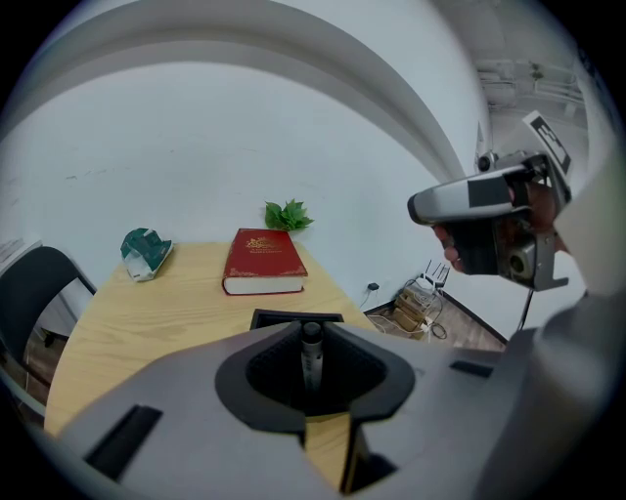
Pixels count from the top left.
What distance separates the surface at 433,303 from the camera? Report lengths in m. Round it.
Roughly 1.30 m
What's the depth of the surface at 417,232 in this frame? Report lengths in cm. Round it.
Roughly 108 cm
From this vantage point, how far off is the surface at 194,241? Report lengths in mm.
Roughly 428 mm
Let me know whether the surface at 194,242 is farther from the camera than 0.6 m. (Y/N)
N
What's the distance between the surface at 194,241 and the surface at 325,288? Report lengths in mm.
Roughly 463 mm
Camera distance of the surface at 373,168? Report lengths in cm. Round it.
Roughly 62 cm
